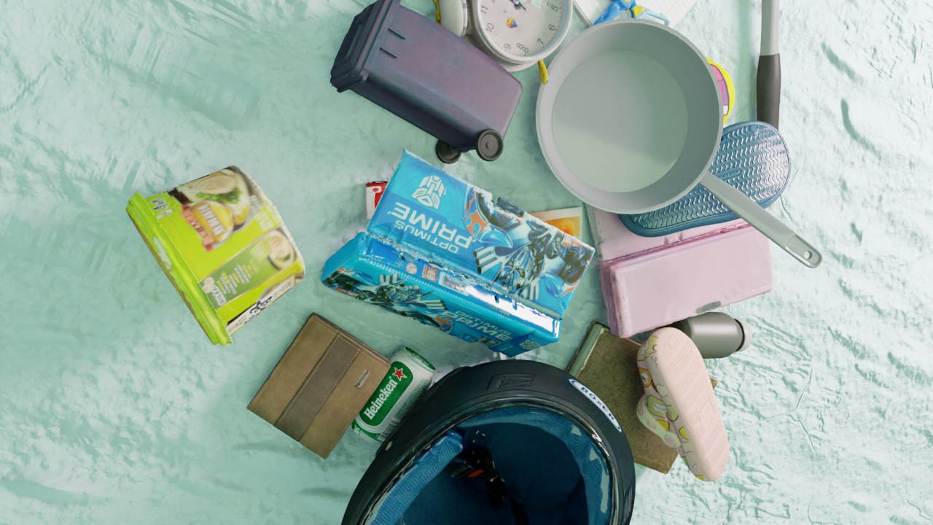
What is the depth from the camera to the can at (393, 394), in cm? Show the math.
Edge pixels: (421, 355), (366, 437)
Actual size across the view ≈ 10.6 cm
Size in the image = sqrt((421 - 366)^2 + (437 - 355)^2) = 99 px
Focal length ≈ 670 px
Depth = focal length * actual size / size in the image = 670 * 10.6 / 99 = 71.7 cm
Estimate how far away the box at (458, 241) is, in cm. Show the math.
Edge pixels: (351, 240), (558, 340)
Actual size across the view ≈ 23.1 cm
Size in the image = sqrt((558 - 351)^2 + (340 - 240)^2) = 230 px
Depth = focal length * actual size / size in the image = 670 * 23.1 / 230 = 67.3 cm
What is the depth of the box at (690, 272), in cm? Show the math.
Edge pixels: (599, 272), (773, 272)
Actual size across the view ≈ 20.8 cm
Size in the image = 773 - 599 = 174 px
Depth = focal length * actual size / size in the image = 670 * 20.8 / 174 = 80.1 cm
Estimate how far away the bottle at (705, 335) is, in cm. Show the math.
Edge pixels: (667, 325), (751, 339)
Actual size across the view ≈ 10.8 cm
Size in the image = sqrt((751 - 667)^2 + (339 - 325)^2) = 85 px
Depth = focal length * actual size / size in the image = 670 * 10.8 / 85 = 85.1 cm
